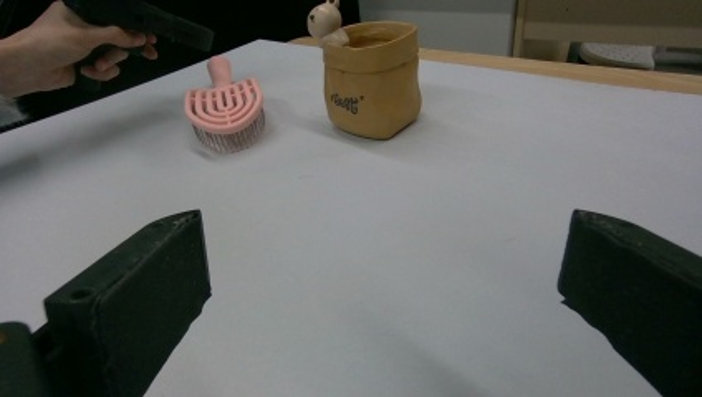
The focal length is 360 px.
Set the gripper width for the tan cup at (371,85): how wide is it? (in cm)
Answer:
7.4 cm
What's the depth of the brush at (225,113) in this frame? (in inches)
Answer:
12.8 in
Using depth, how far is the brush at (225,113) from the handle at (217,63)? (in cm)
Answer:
11.0 cm
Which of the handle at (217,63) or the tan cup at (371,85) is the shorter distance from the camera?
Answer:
the tan cup
